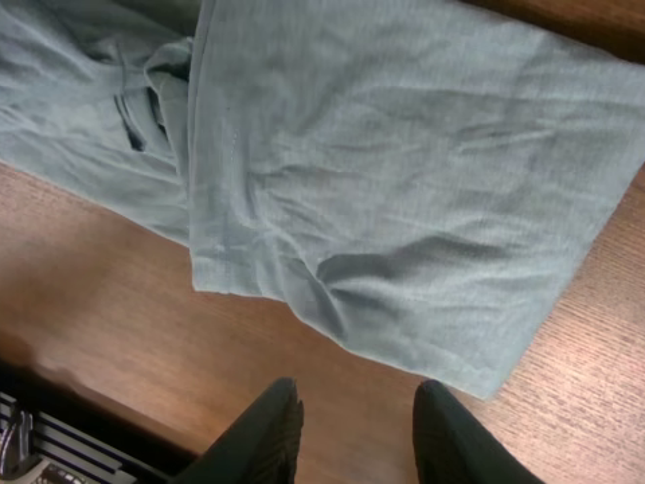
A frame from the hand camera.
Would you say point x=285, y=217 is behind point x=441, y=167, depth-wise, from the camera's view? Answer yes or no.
Yes
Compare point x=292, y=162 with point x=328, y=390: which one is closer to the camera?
Point x=292, y=162
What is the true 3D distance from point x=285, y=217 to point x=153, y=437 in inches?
9.7 inches
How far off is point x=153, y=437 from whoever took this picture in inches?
14.7 inches
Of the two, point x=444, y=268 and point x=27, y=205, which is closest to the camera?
Point x=444, y=268
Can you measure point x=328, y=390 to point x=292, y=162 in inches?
6.1 inches
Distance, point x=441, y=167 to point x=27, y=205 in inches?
11.3 inches
